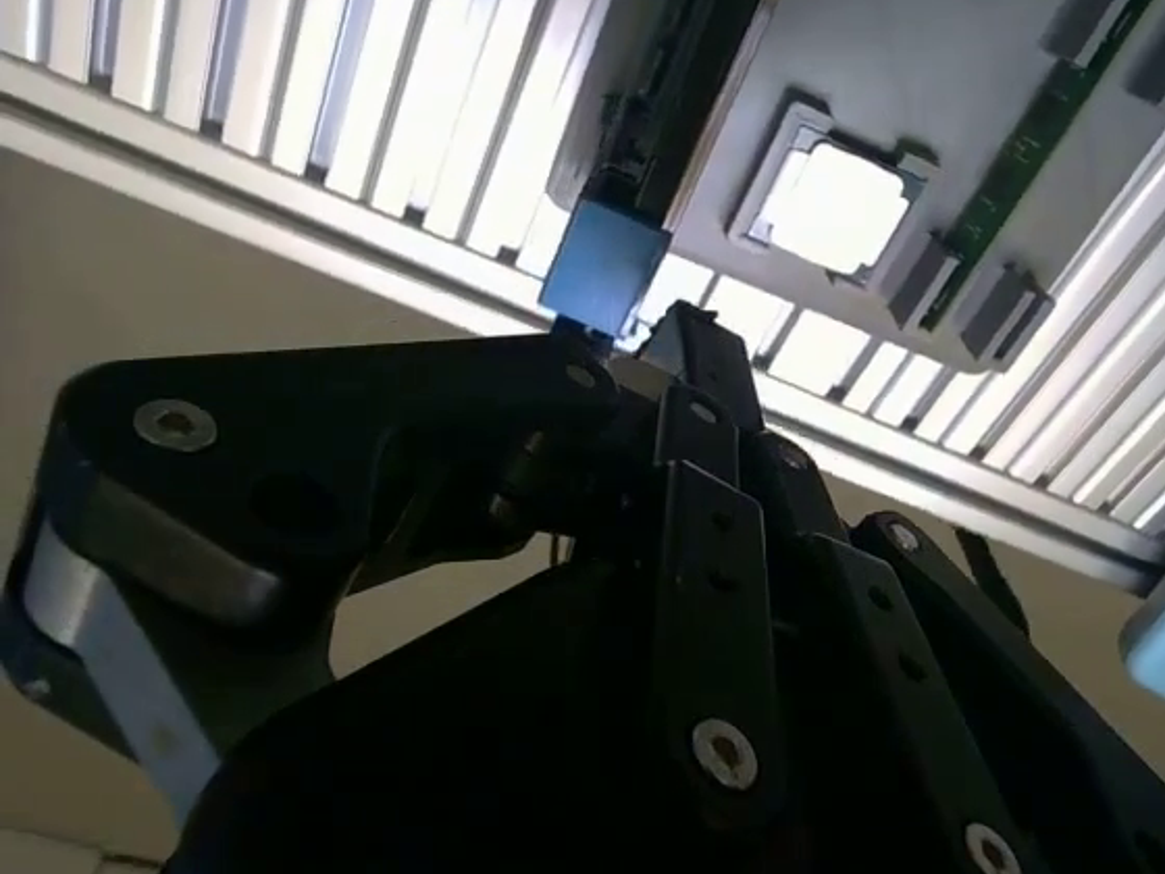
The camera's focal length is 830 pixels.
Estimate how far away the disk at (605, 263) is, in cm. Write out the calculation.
Real span ≈ 2.6 cm
Edge pixels: (580, 324), (627, 213)
Span in the image = √((627 − 580)² + (324 − 213)²) = 121 px
Distance from the camera = focal length × real span / span in the image = 830 × 2.6 / 121 = 17.8 cm
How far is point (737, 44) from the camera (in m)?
0.153
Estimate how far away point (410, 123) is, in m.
0.310
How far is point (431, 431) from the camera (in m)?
0.093
